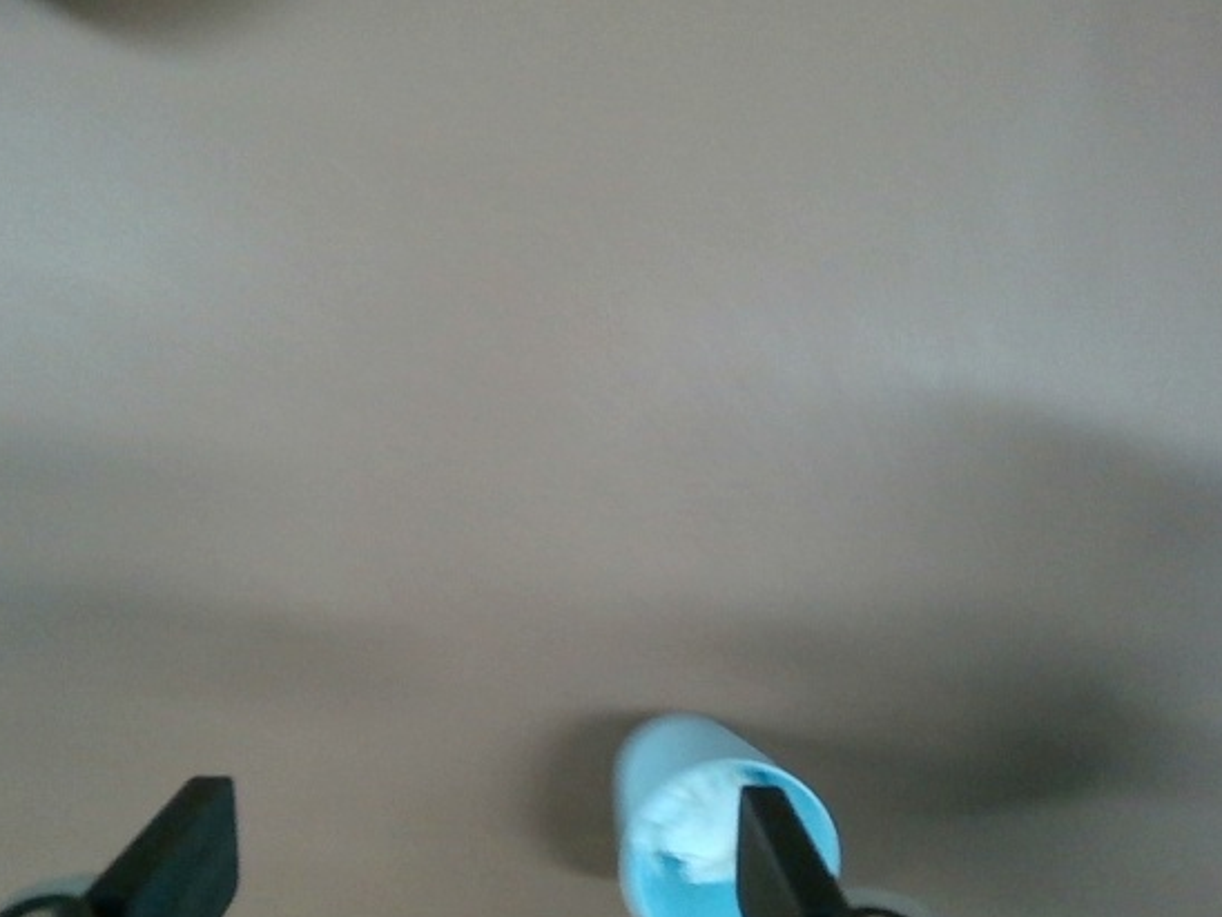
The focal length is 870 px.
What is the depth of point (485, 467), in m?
0.369
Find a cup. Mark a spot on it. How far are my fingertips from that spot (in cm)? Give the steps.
Where the fingertips would meet: pixel (487, 831), depth: about 16.4 cm
Cup: pixel (685, 768), depth: about 32.0 cm
Ahead = object depth - fingertip depth = 32.0 - 16.4 = 15.6 cm
Right of the fingertips: about 6.4 cm
Down from the fingertips: about 3.5 cm
Total distance = sqrt(ahead^2 + right^2 + down^2) = sqrt(15.6^2 + 6.4^2 + 3.5^2) = 17.2 cm
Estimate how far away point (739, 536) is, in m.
0.378
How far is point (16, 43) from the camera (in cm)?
34.1
